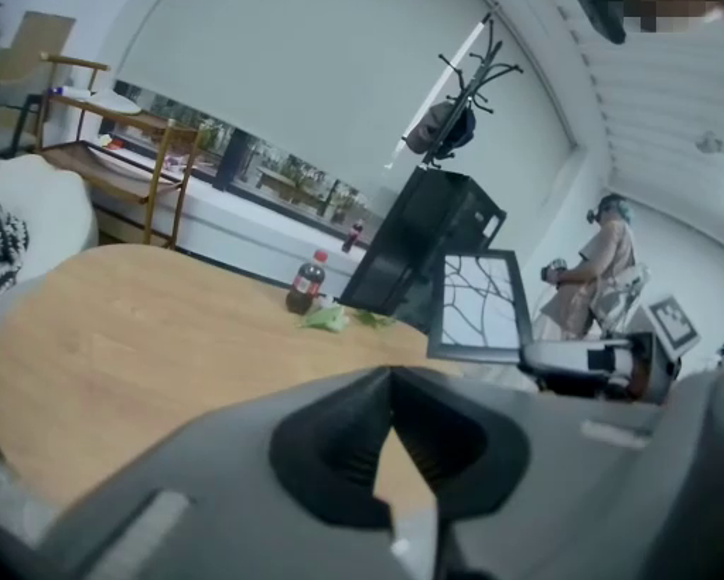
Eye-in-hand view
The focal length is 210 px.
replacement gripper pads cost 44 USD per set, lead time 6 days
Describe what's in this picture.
A tilted wrist-camera view past dark gripper jaws shows a room with a light wooden table, a bottle of dark drink, a black cabinet, a coat rack and a person standing at the right wearing a headset.
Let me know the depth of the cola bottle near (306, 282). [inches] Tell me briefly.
Roughly 18.1 inches from the viewpoint.
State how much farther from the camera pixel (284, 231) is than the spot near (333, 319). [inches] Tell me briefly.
21.2 inches behind.
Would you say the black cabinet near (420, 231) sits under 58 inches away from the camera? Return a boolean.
true
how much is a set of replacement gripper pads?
44 USD
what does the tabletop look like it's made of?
It looks like light-coloured wood or a wood-effect laminate.
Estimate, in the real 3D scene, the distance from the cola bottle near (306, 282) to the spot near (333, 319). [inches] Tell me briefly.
roughly 4.4 inches
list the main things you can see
A table, bottles of dark drink, some green leafy-looking items, a black cabinet, a coat rack with hats, a shelf cart, a framed panel with a crack-like pattern, a person and the gripper jaws.
